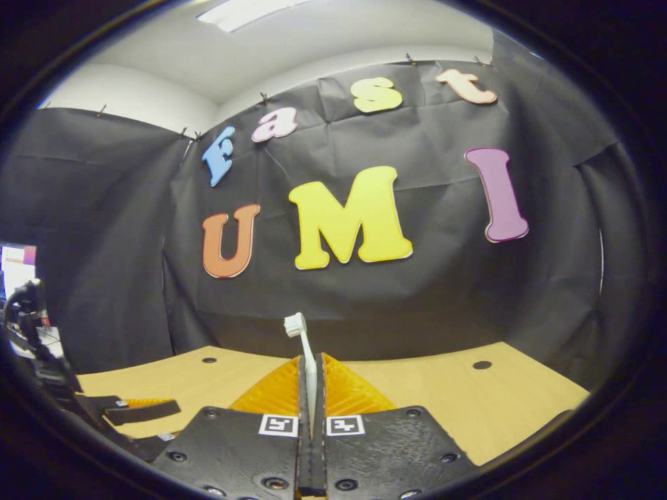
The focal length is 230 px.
Between the surface at [429, 109] and the surface at [231, 281], what's the distance? [cm] Number only.
=> 105.9
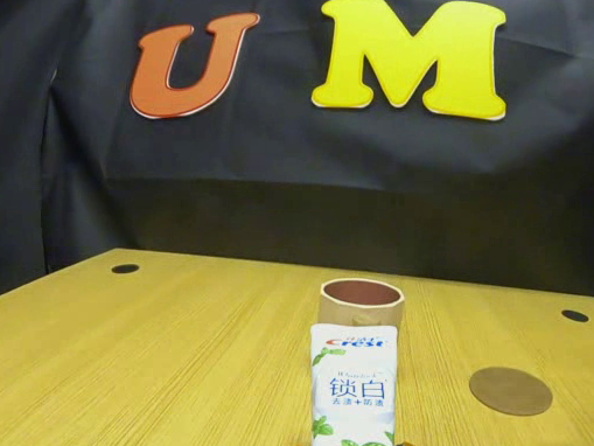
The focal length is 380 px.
Between the coaster at pixel [510, 391] and the white toothpaste tube at pixel [351, 433], what's the distance? [cm] Number only.
=> 28.2
